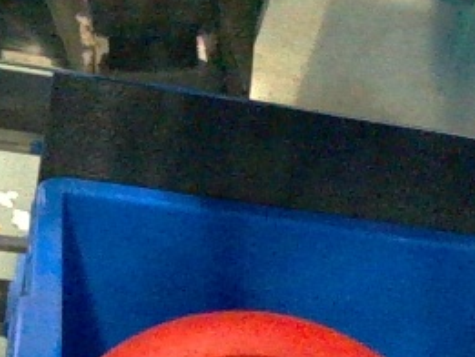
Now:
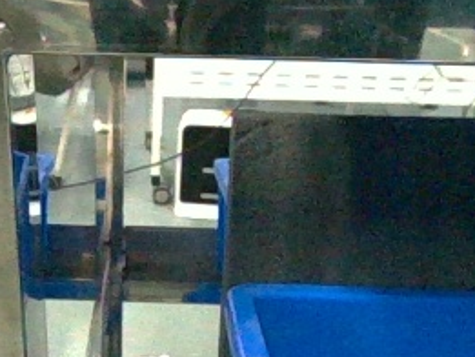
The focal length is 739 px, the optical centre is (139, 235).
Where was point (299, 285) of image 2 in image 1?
[119, 183]
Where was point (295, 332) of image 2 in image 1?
[107, 234]
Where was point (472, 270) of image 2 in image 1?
[300, 188]
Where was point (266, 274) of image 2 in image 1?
[84, 168]
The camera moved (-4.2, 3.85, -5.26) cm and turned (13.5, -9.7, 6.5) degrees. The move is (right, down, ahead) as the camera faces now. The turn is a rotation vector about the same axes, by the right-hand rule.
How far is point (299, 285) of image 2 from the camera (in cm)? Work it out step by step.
Same point in image 1: (119, 183)
Lens distortion: small
Without the rotation = (119, 183) rotated by (-13.5, 9.7, -6.5) degrees = (250, 354)
Disparity in y = 354 - 285 = 69 px
Pixels from centre = 354 - 235 = 119 px
Depth = (focal length · move down - pixels from centre · move ahead) / disparity = (739 · 3.85 - 119 · (-5.26)) / 69 = (2845.15 - (-625.94)) / 69 = 3471.09 / 69 = 50.3 cm
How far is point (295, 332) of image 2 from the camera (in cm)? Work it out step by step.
Same point in image 1: (107, 234)
Lens distortion: small
Without the rotation = (107, 234) rotated by (-13.5, 9.7, -6.5) degrees = (244, 409)
Disparity in y = 409 - 332 = 77 px
Pixels from centre = 409 - 235 = 174 px
Depth = (focal length · move down - pixels from centre · move ahead) / disparity = (739 · 3.85 - 174 · (-5.26)) / 77 = (2845.15 - (-915.24)) / 77 = 3760.39 / 77 = 48.8 cm
